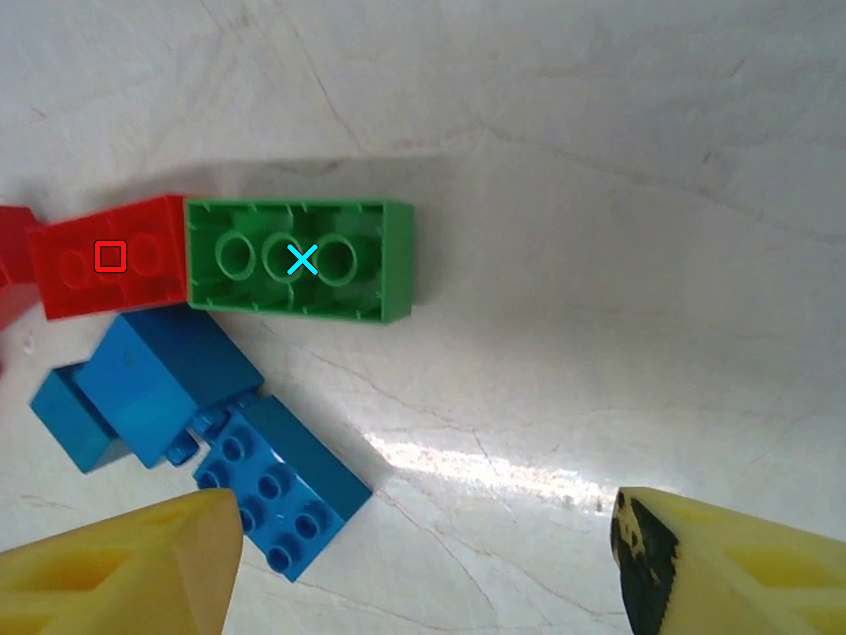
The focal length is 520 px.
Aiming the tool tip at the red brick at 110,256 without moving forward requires 4 in left and 1 in up.
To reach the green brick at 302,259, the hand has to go left.
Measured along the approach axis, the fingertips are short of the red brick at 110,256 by 4 in.
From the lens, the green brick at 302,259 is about 5 in away.
